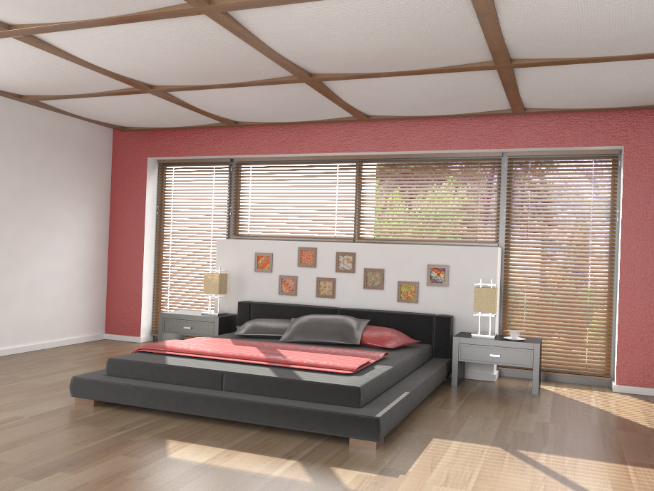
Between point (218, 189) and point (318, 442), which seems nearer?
point (318, 442)

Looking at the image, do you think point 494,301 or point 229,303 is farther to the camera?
point 229,303

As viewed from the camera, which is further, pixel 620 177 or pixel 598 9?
pixel 620 177

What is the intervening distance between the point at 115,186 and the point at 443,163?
378 centimetres

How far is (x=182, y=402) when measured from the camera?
3946 mm

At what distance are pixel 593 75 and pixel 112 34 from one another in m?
3.11

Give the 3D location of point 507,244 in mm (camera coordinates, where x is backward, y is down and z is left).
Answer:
(-5931, -13, -1692)

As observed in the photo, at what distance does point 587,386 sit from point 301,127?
12.0ft

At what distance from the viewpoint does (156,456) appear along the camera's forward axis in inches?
129

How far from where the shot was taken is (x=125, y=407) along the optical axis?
4.23 meters

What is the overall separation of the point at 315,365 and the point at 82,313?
3836 millimetres

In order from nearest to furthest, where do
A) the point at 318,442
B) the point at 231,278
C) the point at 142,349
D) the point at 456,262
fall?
the point at 318,442, the point at 142,349, the point at 456,262, the point at 231,278

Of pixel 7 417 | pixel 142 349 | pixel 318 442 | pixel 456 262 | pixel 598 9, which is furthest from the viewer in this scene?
pixel 456 262

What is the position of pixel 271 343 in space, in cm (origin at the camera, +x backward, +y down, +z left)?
(-505, 79, 44)

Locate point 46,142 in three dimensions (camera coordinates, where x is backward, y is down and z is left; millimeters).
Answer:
(-6425, -1052, 2855)

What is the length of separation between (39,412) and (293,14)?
2.91 metres

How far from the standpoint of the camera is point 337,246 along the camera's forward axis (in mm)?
6222

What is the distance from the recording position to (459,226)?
606cm

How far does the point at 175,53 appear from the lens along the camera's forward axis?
4032mm

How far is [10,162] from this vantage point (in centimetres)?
601

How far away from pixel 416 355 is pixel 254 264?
2173mm

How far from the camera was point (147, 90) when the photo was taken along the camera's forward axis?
17.0 ft

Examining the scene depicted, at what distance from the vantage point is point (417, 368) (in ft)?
16.8
